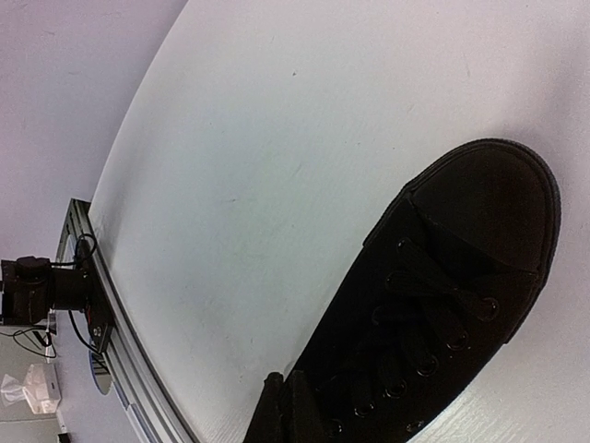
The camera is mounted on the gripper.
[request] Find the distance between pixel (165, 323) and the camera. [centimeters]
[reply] Its depth is about 30.4 cm.
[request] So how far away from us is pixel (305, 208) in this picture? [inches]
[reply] The depth is 8.6 in.
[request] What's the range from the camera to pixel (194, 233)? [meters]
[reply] It's roughly 0.292 m from the lens.
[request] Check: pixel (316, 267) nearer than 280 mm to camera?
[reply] yes
